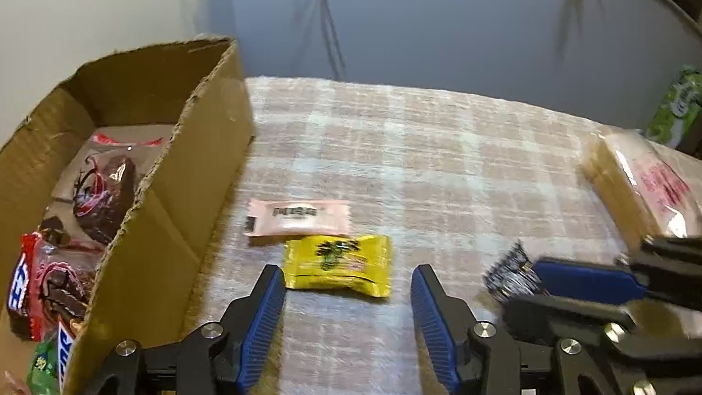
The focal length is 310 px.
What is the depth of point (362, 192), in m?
0.157
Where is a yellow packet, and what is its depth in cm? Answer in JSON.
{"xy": [317, 261], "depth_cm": 12.8}
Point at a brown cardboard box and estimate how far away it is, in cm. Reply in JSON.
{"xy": [179, 187], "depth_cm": 10.1}
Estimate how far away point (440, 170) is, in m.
0.168
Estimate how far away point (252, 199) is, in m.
0.153
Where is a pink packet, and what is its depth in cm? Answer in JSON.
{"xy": [317, 216], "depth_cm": 14.6}
